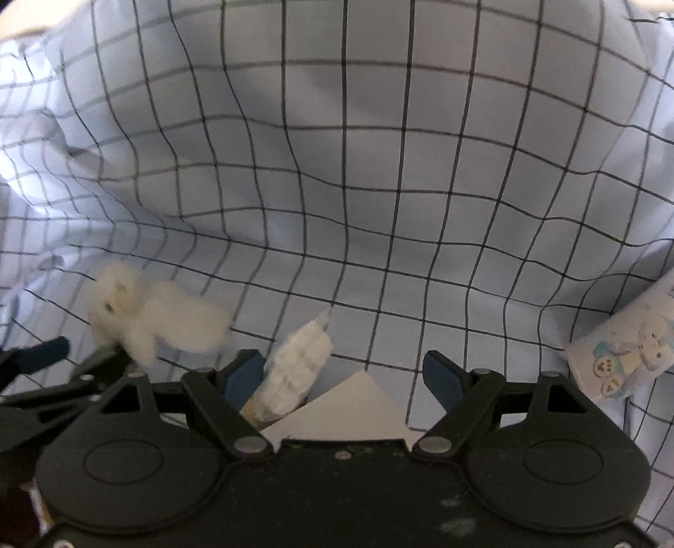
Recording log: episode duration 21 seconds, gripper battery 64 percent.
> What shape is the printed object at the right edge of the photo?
It is shaped like a cylinder.
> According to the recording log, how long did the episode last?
The episode lasted 21 seconds.
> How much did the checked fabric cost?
The photo can't show what the fabric cost, so I can't tell.
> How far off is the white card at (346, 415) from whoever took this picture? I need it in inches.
It's 5.1 inches away.
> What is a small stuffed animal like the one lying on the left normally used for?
It is normally used for play, cuddling or decoration.
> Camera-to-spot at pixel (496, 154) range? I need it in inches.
Somewhere near 5.3 inches.
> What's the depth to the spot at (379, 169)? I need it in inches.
It's roughly 6.1 inches from the lens.
